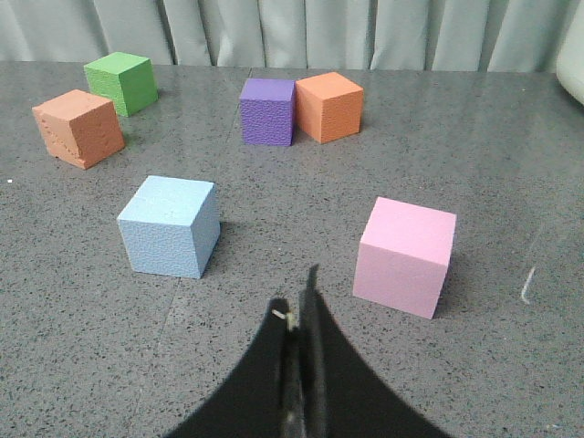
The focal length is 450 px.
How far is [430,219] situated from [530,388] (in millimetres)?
130

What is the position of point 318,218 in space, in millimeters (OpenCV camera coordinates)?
(28, 10, 439)

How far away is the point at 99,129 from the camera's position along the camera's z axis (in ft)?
1.65

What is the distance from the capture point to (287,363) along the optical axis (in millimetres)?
88

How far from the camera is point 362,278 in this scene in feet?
1.14

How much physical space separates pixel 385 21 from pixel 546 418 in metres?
0.57

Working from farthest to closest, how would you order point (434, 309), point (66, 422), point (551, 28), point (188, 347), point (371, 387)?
1. point (551, 28)
2. point (434, 309)
3. point (188, 347)
4. point (66, 422)
5. point (371, 387)

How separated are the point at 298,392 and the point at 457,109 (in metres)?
0.60

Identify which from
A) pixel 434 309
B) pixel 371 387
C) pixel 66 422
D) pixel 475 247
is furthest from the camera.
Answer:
pixel 475 247

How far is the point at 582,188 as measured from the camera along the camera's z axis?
0.48 m

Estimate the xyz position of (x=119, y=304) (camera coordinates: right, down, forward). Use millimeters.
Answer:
(-134, 76, 357)

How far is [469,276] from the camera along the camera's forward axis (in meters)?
0.38

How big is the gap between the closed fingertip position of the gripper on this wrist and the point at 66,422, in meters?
0.24

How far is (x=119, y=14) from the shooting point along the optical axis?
2.308 ft

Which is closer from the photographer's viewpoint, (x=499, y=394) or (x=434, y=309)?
(x=499, y=394)

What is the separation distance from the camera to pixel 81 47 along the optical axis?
75.0 cm

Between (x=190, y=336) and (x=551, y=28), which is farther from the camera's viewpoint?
(x=551, y=28)

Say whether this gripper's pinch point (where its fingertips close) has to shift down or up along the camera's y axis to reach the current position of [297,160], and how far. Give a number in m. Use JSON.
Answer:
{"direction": "up", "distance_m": 0.088}

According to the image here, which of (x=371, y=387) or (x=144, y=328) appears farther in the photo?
(x=144, y=328)

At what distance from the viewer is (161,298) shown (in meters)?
0.36

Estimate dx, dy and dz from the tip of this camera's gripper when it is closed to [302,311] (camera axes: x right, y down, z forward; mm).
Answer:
(0, -8, -11)

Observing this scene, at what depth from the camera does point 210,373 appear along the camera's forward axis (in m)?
0.31

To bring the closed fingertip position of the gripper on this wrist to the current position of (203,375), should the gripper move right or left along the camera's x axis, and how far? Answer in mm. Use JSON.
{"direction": "left", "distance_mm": 61}

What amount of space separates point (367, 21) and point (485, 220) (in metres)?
0.40

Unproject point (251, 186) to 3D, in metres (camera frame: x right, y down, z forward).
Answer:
(-0.041, -0.023, 0.482)

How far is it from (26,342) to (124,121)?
0.34 m

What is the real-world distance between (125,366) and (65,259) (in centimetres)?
13.2
